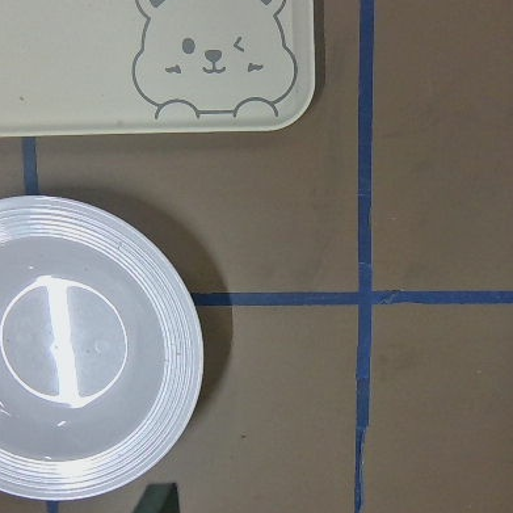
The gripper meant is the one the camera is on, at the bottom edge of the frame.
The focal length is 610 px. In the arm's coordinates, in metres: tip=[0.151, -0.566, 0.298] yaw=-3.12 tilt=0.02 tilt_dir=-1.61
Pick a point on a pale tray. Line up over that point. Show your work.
Pale tray: pixel (24, 49)
Spot straight below the gripper: (333, 314)
Error right in the image ~ -0.213 m
Error up in the image ~ 0.196 m
Image right, in the arm's axes = (cos(yaw), sin(yaw)) = (cos(-3.12), sin(-3.12)) = (-1.000, -0.022)
Image up, in the arm's axes = (-sin(yaw), cos(yaw)) = (0.022, -1.000)
Move = error right * image right + error up * image up = -0.213 * (-1.000, -0.022) + 0.196 * (0.022, -1.000) = (0.217, -0.191) m
Target = tip + move = (0.151, -0.566) + (0.217, -0.191) = (0.368, -0.757) m
Length of the move = sqrt(0.217**2 + (-0.191)**2) = 0.289 m
Lined up before moving (within 0.02 m)? 0.289 >= 0.02, so no
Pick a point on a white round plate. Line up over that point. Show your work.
White round plate: pixel (46, 347)
Spot straight below the gripper: (333, 314)
Error right in the image ~ -0.214 m
Error up in the image ~ -0.018 m
Image right, in the arm's axes = (cos(yaw), sin(yaw)) = (cos(-3.12), sin(-3.12)) = (-1.000, -0.022)
Image up, in the arm's axes = (-sin(yaw), cos(yaw)) = (0.022, -1.000)
Move = error right * image right + error up * image up = -0.214 * (-1.000, -0.022) + (-0.018) * (0.022, -1.000) = (0.214, 0.023) m
Target = tip + move = (0.151, -0.566) + (0.214, 0.023) = (0.365, -0.543) m
Length of the move = sqrt(0.214**2 + 0.023**2) = 0.215 m
Lined up before moving (within 0.02 m)? 0.215 >= 0.02, so no
